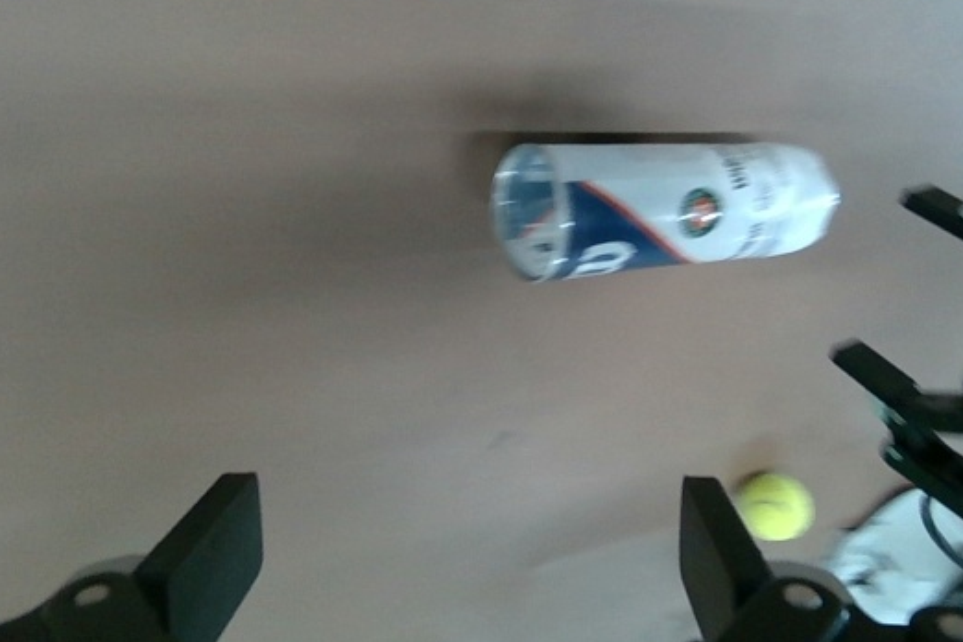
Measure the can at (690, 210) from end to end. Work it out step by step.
Real span: about 22.2 cm
Opposite edges: (491, 212), (834, 209)
Span in the image = sqrt((834 - 491)^2 + (212 - 209)^2) = 343 px
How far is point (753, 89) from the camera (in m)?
0.473
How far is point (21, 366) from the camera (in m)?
0.354
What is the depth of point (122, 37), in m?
0.300
